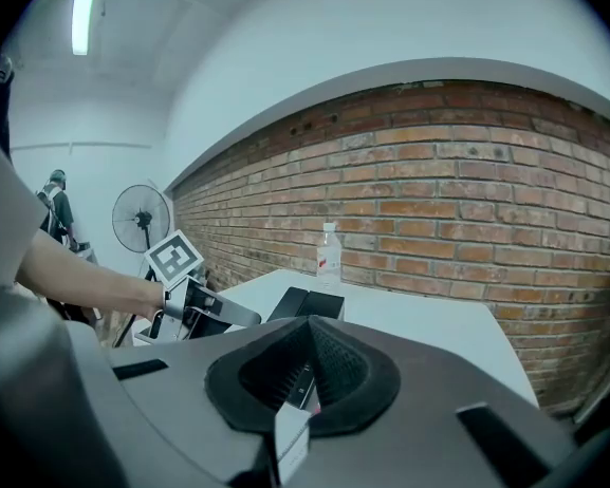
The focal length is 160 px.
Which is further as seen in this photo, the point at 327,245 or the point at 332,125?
the point at 332,125

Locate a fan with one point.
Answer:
(141, 221)

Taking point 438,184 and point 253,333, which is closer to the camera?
point 253,333

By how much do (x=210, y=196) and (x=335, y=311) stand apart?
49.76 inches

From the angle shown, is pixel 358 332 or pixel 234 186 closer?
pixel 358 332

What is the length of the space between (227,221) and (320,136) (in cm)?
78.6

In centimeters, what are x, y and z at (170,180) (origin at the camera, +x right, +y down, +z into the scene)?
(-154.9, -72.2, 144.9)

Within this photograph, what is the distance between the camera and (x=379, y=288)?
0.509m

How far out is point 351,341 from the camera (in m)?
0.074

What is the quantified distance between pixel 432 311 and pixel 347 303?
24.7 cm

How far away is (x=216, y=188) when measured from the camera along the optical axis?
1.058m

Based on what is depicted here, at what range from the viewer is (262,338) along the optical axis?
0.079 metres

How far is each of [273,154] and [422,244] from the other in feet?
2.368

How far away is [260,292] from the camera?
52.3cm

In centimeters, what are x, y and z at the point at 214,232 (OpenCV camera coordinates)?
(-71.1, -8.3, 115.5)

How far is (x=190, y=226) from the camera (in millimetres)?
1500

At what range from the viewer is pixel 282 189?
693mm

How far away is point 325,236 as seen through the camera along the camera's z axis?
0.435m
